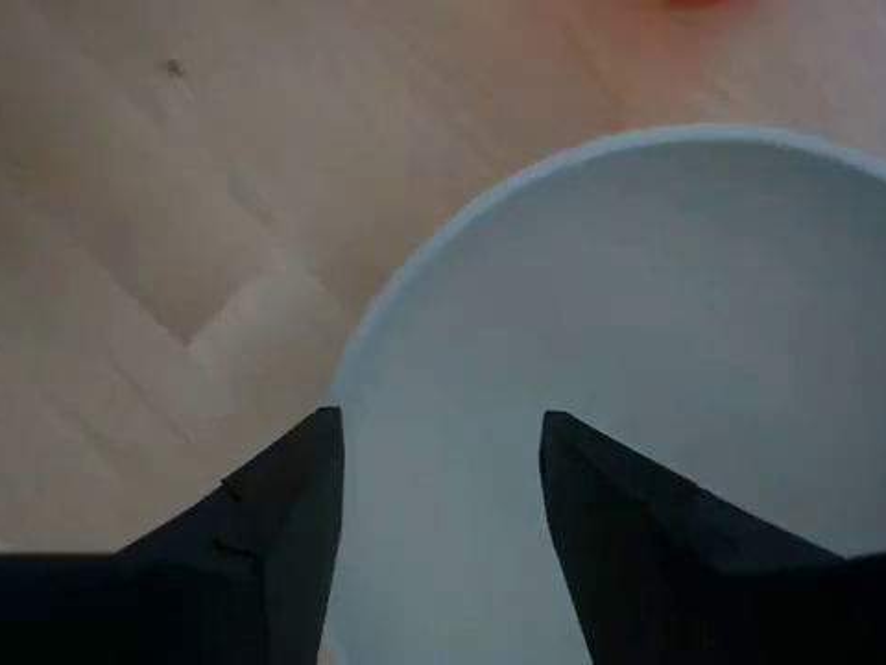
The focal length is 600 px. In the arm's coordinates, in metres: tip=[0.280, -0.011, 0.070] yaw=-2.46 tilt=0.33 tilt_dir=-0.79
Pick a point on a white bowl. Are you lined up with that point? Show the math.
White bowl: pixel (670, 333)
Where the gripper would land: (423, 393)
Gap right in the picture ≈ 0.074 m
Gap up in the picture ≈ 0.018 m
Picture right, in the arm's axes = (cos(yaw), sin(yaw)) = (cos(-2.46), sin(-2.46)) = (-0.777, -0.630)
Picture up, in the arm's axes = (-sin(yaw), cos(yaw)) = (0.630, -0.777)
Move = gap right × picture right + gap up × picture up = 0.074 × (-0.777, -0.630) + 0.018 × (0.630, -0.777) = (-0.046, -0.061) m
Goal = tip + move = (0.280, -0.011) + (-0.046, -0.061) = (0.234, -0.072) m
Length of the move = √((-0.046)² + (-0.061)²) = 0.076 m
Lined up (within 0.02 m)? 0.076 ≥ 0.02, so no
